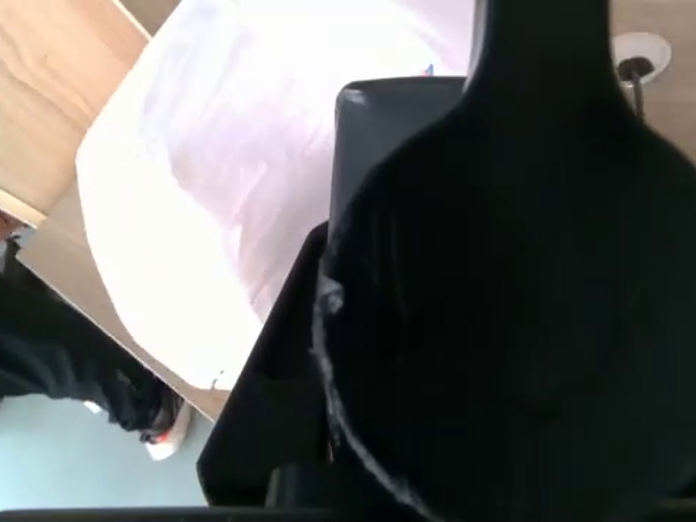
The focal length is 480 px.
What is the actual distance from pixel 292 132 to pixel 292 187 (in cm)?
4.7

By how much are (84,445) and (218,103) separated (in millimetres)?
1251

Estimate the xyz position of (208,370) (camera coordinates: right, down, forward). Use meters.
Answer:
(-0.073, 0.057, 0.252)

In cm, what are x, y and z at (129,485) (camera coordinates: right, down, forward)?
(-52.4, 54.1, 116.6)

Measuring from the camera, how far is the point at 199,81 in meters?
0.355

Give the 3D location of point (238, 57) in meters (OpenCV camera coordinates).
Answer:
(-0.084, -0.158, 0.372)

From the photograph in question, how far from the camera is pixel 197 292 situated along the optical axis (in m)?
0.315

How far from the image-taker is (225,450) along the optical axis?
0.241ft

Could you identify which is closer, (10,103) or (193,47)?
(193,47)

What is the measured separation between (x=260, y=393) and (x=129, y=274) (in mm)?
242

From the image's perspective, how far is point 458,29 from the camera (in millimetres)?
281

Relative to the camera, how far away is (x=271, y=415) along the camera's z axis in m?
0.078

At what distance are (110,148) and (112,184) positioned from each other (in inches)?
1.17

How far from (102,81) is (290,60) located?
1.195ft

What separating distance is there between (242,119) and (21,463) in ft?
4.656

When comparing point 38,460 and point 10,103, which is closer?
point 10,103

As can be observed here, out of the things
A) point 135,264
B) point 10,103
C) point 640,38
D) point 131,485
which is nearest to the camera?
point 135,264

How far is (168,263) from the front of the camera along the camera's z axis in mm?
314

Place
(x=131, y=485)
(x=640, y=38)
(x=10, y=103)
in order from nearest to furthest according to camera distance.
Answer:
(x=640, y=38) → (x=10, y=103) → (x=131, y=485)

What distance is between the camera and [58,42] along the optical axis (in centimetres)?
58.5

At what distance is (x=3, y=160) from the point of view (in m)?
0.598

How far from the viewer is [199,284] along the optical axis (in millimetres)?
321

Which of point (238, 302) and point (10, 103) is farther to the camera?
point (10, 103)
